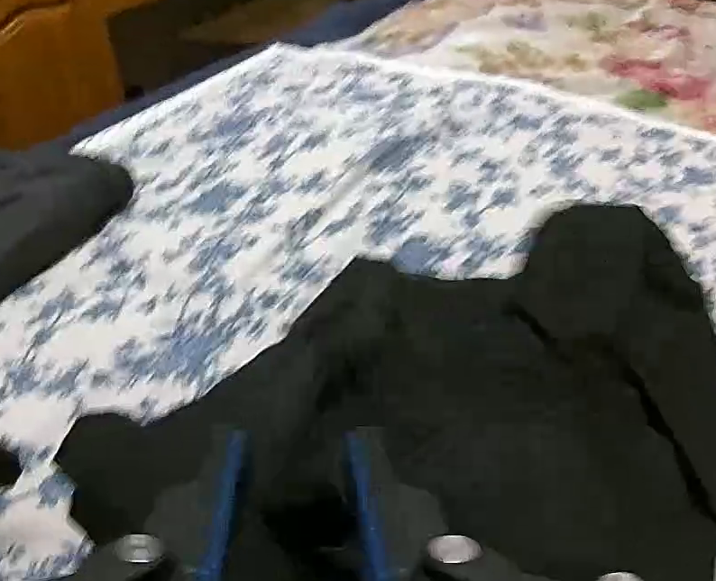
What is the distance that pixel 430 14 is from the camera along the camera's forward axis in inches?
38.95

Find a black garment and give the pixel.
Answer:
(525, 375)

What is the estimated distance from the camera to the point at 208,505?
9.2 cm

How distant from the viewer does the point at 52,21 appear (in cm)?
99.3

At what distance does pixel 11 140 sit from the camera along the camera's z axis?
3.349ft

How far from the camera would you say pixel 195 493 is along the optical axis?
3.78 inches

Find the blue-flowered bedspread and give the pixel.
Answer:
[390,158]

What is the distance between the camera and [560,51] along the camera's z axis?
2.673 ft
